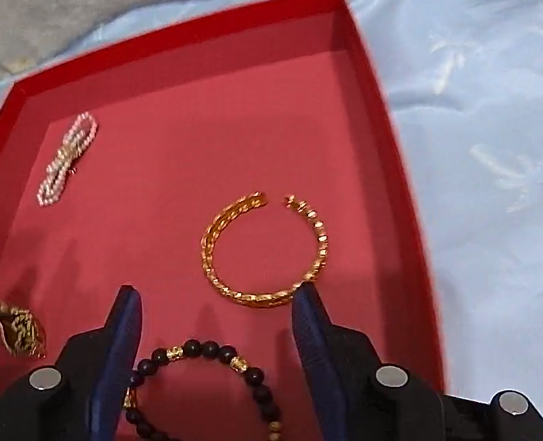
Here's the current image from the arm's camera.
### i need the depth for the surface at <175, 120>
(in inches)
I'd estimate 10.2 in.

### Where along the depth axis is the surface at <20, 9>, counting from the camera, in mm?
I'd say 335 mm.

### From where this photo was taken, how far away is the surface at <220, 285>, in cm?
That's 18.9 cm.

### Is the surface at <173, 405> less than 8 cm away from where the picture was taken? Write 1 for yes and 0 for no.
0

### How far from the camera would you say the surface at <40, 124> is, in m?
Looks like 0.285 m.

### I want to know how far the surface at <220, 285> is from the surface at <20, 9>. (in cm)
Around 36.3 cm, point to point.

